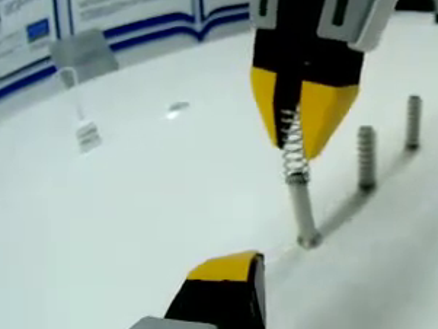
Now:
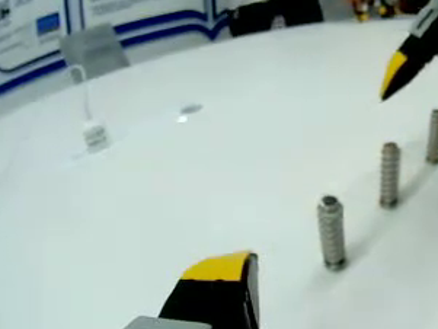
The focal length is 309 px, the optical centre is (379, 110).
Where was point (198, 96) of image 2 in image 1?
[186, 95]
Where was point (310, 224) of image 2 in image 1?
[291, 209]
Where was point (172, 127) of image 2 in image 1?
[161, 125]
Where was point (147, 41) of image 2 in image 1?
[136, 44]
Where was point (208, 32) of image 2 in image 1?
[197, 34]
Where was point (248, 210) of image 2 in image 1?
[232, 197]
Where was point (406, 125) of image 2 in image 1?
[387, 115]
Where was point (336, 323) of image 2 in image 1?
[314, 301]
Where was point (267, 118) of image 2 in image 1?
[252, 112]
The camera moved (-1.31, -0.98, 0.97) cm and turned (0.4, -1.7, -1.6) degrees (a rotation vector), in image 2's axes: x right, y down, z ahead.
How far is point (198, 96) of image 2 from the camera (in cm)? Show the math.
In image 1: (186, 95)
Lens distortion: too large to triangulate
Estimated depth ≈ 47.7 cm
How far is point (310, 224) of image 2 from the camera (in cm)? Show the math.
In image 1: (291, 209)
Lens distortion: too large to triangulate
Estimated depth ≈ 22.6 cm
